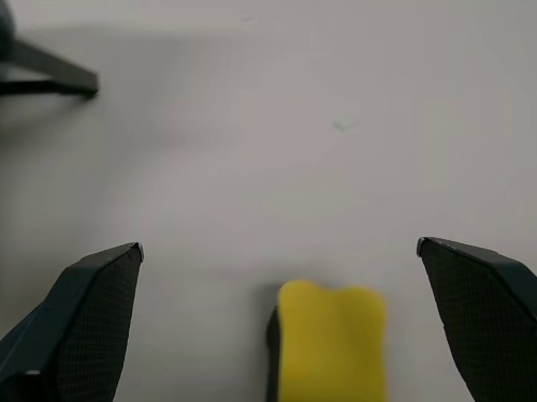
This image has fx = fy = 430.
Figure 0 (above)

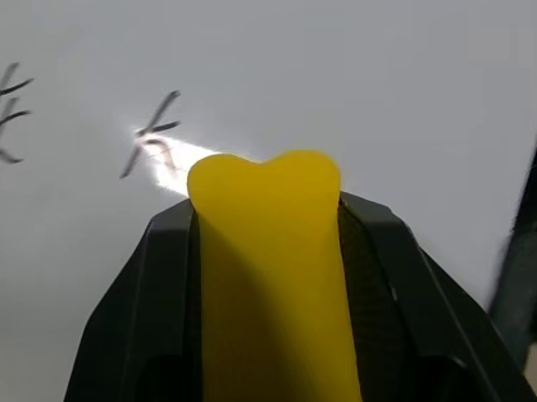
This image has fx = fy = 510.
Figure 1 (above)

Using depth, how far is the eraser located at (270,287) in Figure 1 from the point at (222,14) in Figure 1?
9.5 cm.
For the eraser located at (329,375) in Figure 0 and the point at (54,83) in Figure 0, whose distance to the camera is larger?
The point at (54,83) in Figure 0.
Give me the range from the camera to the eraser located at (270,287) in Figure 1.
9.0 cm.
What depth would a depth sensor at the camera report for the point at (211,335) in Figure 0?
13.2 cm.
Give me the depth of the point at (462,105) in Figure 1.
12.7 cm.
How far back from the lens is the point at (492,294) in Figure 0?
7.6 cm.
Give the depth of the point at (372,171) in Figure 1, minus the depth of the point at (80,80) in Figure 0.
-4.2 cm.
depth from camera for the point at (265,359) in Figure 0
13.5 cm.
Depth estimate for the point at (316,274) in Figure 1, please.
9.1 cm.
